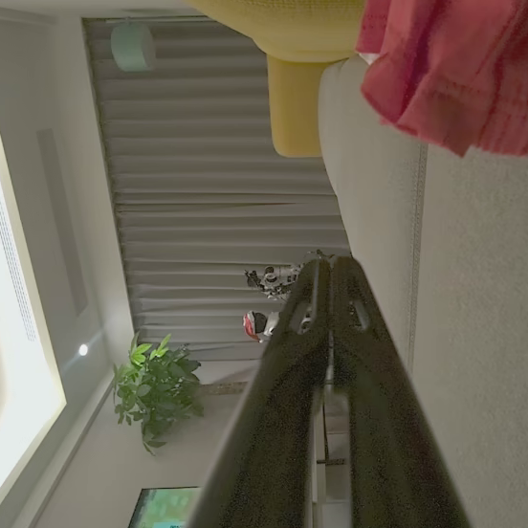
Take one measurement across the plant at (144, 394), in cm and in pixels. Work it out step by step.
True span ≈ 66.3 cm
Opposite edges: (119, 415), (190, 359)
Span in pixels = √((190 - 119)² + (415 - 359)²) = 90 px
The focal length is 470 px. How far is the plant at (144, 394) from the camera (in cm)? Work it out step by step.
Distance = focal length × true span / span in pixels = 470 × 66.3 / 90 = 346.2 cm
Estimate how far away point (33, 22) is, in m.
3.315
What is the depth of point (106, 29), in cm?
352.6
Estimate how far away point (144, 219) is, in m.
4.044
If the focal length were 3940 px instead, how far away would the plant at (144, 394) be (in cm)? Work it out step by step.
Distance = focal length × true span / span in pixels = 3940 × 66.3 / 90 = 2902.5 cm
